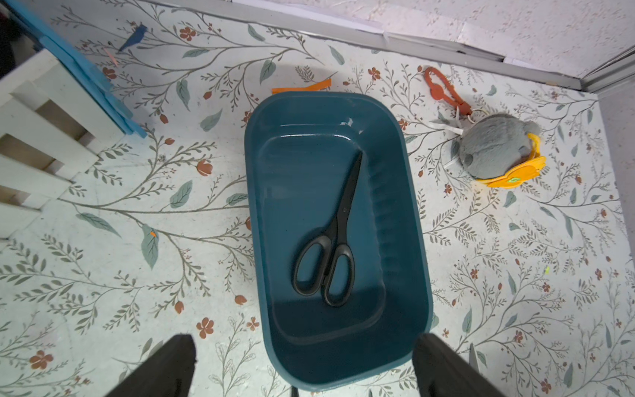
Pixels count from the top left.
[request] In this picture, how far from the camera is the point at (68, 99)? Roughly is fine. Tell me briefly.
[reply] The z-distance from the camera to the point at (68, 99) is 7 in.
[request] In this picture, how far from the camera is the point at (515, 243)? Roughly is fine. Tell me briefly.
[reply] The z-distance from the camera to the point at (515, 243) is 15 in.
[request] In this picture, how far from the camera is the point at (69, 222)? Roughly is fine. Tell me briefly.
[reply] The z-distance from the camera to the point at (69, 222) is 9 in.
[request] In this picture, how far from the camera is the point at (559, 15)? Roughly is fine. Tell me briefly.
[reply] The z-distance from the camera to the point at (559, 15) is 17 in.
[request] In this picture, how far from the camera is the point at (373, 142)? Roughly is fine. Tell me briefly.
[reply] The z-distance from the camera to the point at (373, 142) is 12 in.
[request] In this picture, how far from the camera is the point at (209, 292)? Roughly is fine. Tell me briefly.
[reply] The z-distance from the camera to the point at (209, 292) is 10 in.
